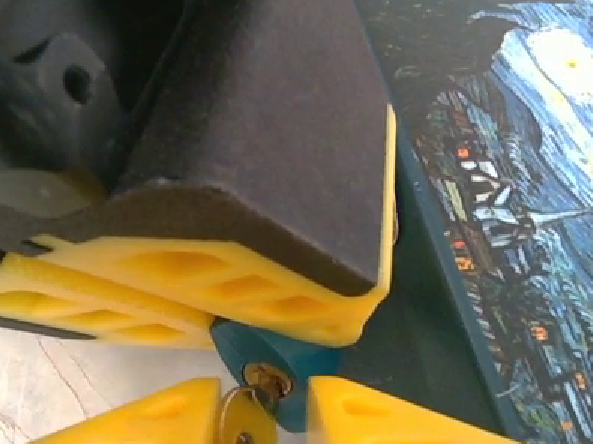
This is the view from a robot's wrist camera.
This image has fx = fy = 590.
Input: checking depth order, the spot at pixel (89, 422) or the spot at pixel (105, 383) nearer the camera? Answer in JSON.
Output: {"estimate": "spot at pixel (89, 422)"}
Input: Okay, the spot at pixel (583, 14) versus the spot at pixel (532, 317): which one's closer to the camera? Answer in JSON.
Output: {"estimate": "spot at pixel (532, 317)"}
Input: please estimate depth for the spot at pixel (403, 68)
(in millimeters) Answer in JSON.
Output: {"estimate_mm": 120}
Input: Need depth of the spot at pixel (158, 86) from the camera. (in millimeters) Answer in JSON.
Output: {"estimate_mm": 55}
